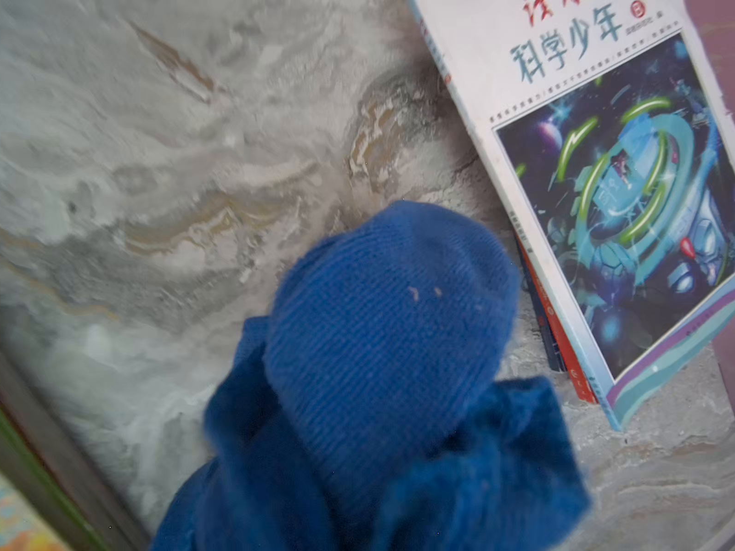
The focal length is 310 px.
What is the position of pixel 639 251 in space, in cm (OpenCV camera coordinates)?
(16.7, -1.4, 19.0)

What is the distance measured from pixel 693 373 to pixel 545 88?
252 millimetres

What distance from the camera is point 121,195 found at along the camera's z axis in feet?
0.545

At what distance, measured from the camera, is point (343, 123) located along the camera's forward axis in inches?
7.88

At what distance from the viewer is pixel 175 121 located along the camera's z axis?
0.176 meters

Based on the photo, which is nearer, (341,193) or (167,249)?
(167,249)

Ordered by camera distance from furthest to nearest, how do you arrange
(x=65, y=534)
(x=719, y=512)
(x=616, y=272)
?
(x=719, y=512), (x=616, y=272), (x=65, y=534)

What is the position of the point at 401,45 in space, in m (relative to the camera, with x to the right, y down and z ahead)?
(0.024, -0.151, 0.215)

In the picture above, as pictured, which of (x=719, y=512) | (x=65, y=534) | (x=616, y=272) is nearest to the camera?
(x=65, y=534)

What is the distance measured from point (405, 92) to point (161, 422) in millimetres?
237

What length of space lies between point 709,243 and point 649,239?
5.2 cm

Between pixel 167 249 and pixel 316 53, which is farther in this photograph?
pixel 316 53

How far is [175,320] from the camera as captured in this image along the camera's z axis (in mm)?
167

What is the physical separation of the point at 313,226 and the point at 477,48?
0.137 m

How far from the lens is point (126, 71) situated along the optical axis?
17.2cm

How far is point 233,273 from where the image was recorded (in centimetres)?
17.6

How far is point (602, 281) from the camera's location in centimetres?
18.3

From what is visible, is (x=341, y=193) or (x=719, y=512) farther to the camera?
(x=719, y=512)

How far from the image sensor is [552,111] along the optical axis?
17.9cm

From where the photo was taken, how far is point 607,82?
7.32 inches

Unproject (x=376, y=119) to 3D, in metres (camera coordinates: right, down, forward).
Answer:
(0.006, -0.098, 0.206)

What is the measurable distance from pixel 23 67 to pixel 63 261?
98 mm

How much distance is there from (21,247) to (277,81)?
0.519ft
